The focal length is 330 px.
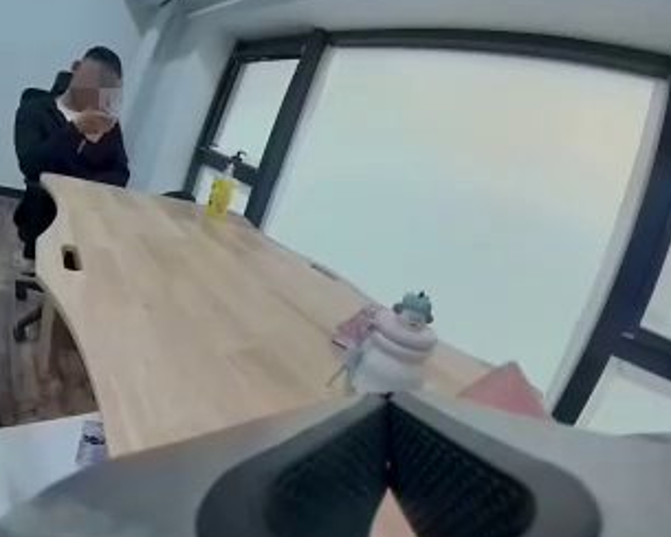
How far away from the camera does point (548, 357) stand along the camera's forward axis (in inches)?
36.16

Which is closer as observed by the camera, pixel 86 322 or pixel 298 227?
pixel 86 322

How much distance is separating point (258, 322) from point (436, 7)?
122.7 cm

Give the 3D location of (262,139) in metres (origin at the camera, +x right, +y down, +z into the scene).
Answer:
(-0.452, -0.767, 1.899)

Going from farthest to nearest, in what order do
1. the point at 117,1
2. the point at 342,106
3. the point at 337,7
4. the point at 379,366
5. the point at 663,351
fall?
1. the point at 117,1
2. the point at 342,106
3. the point at 337,7
4. the point at 663,351
5. the point at 379,366

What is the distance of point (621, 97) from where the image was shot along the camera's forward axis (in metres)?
0.742

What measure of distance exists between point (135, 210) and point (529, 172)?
1265mm

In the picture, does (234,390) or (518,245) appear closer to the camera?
(234,390)

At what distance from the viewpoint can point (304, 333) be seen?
610 mm

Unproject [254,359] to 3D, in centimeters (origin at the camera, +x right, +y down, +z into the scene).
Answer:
(-11.8, 13.3, 47.9)

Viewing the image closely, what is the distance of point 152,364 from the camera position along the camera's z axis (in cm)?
38.7

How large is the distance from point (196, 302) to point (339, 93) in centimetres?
135.0

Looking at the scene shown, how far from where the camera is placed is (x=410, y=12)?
3.479 feet

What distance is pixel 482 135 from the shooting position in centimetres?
106.1

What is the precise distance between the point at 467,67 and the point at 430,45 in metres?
0.210

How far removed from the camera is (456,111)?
44.36 inches

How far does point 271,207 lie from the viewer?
1.798 meters

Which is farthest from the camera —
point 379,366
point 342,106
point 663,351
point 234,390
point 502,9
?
point 342,106

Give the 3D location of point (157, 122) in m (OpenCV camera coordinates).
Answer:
(-1.361, -1.052, 2.213)

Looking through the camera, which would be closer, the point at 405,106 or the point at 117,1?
the point at 405,106

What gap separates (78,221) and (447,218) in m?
1.124

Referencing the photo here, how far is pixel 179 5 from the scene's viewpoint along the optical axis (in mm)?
2141

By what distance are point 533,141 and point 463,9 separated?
0.550 m
